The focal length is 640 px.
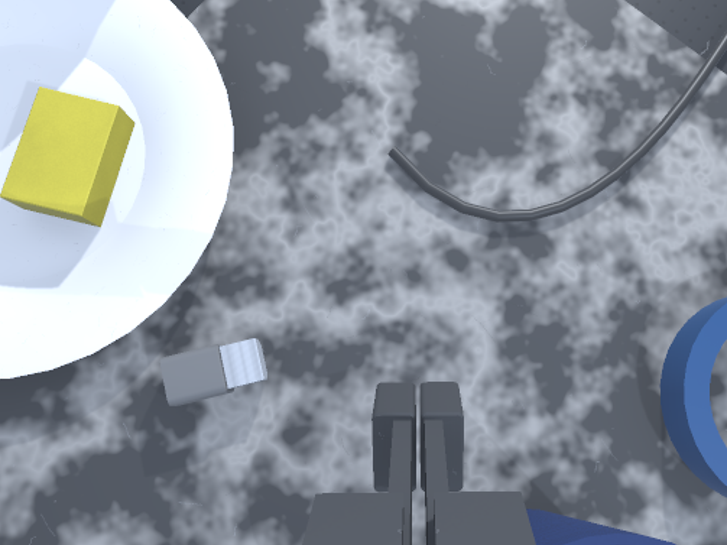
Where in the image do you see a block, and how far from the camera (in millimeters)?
(68, 156), 285 millimeters

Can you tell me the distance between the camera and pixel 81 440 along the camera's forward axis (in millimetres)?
286

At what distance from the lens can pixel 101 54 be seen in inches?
12.30

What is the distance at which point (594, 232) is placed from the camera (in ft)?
0.963

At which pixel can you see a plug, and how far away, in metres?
[211,370], 0.273 metres

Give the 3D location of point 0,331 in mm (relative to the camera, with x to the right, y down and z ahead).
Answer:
(-152, 25, 284)

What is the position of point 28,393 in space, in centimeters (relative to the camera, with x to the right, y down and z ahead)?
(-14.5, 5.3, 29.1)

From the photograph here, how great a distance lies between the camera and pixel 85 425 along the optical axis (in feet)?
0.941

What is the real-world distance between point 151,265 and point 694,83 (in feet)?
0.882

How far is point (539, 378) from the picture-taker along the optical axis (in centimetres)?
28.2

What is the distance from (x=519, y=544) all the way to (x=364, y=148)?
24.1cm

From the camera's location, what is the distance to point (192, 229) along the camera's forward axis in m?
0.287

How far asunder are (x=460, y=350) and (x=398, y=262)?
5.0cm

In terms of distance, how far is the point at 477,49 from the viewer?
0.313 meters

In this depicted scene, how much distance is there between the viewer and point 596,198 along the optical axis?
297 mm
